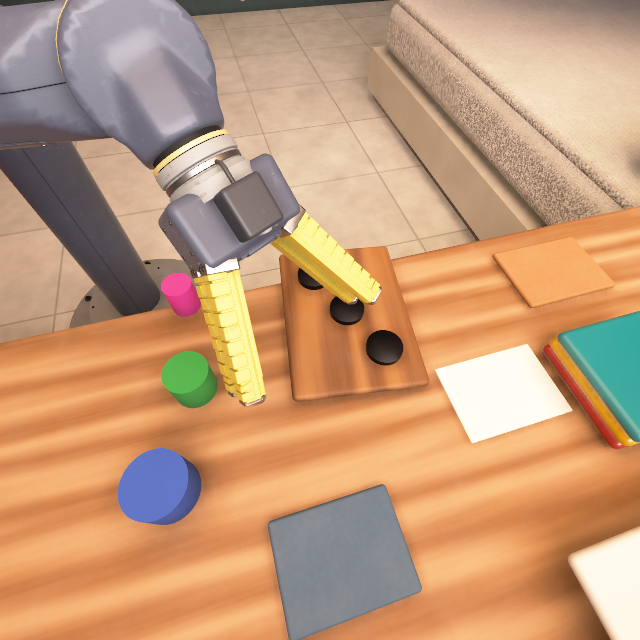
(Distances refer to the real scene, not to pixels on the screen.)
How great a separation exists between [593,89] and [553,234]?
1.237m

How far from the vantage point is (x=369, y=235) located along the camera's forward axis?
1601 millimetres

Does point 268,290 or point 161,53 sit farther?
point 268,290

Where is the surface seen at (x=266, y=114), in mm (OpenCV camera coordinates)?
(-321, -1232, 2128)

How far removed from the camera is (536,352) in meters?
0.444

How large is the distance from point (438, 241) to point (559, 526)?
1397 millimetres

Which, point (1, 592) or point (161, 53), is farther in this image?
point (1, 592)

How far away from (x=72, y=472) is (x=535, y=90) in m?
1.728

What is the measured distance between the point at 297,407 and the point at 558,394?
11.91 inches

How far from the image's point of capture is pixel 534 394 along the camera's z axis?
1.348 feet

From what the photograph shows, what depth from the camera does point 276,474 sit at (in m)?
0.361

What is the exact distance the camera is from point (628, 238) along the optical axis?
557mm

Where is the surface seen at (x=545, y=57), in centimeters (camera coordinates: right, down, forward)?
(92.8, -108.0, 146.0)

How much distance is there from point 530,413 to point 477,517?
132 mm

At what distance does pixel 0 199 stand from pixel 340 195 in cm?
160.9

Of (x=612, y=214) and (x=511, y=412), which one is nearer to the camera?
(x=511, y=412)

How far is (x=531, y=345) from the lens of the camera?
0.449 metres

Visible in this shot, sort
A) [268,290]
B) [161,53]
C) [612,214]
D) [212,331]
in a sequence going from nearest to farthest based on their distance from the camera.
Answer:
[161,53] < [212,331] < [268,290] < [612,214]

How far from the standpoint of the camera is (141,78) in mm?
212

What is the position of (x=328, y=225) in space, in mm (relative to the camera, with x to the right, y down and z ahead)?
(39, -434, 1629)

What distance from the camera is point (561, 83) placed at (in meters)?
1.341

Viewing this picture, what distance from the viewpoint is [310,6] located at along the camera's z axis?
308.1cm

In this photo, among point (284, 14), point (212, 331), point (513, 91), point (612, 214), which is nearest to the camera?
point (212, 331)
